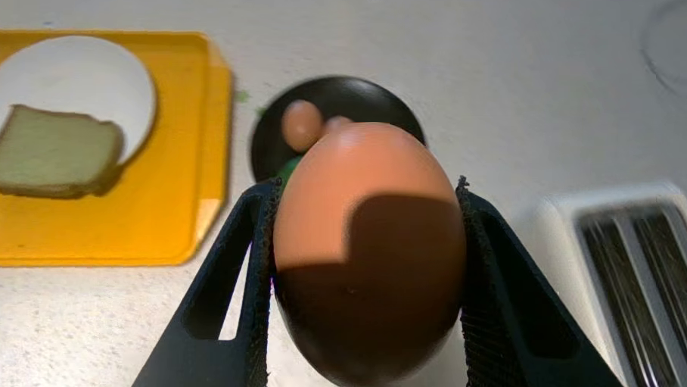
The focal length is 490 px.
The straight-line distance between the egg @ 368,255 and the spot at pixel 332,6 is 24.6 inches.
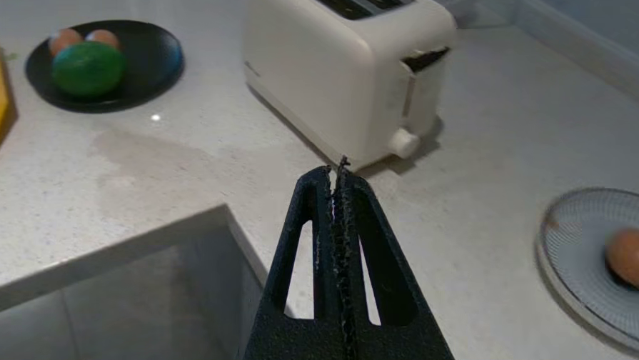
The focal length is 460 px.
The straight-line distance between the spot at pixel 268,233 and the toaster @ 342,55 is 7.0 inches.
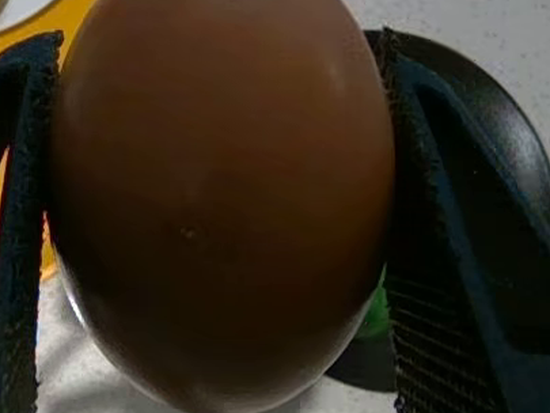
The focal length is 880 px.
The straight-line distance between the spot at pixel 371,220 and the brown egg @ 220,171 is 0.8 inches.
